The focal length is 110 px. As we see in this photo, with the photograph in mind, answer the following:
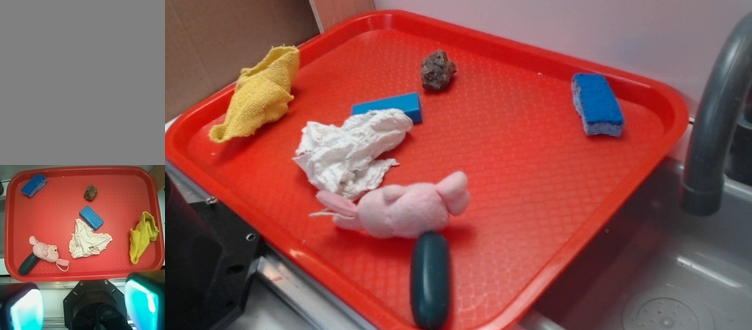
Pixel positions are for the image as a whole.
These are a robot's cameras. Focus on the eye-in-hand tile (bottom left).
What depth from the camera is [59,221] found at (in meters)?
0.30

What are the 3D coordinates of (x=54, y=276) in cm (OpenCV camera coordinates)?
(-6.8, 7.1, 27.2)

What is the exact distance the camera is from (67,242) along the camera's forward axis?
0.29m

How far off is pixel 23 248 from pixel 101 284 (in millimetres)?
220

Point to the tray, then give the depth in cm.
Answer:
[125,196], 30.6 cm

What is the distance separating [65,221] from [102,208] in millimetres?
106

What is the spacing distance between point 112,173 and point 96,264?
256 mm

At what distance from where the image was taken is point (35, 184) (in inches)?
11.71

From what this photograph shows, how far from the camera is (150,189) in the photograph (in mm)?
297

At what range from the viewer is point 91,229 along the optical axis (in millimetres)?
288

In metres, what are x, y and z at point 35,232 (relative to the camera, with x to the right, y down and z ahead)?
(-0.124, -0.039, 0.299)

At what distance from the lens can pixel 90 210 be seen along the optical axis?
0.29m

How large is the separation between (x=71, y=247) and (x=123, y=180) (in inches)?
9.36

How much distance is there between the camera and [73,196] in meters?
0.31

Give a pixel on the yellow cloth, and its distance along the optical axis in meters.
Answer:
(143, 235), 0.262 meters

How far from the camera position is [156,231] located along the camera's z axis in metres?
0.26
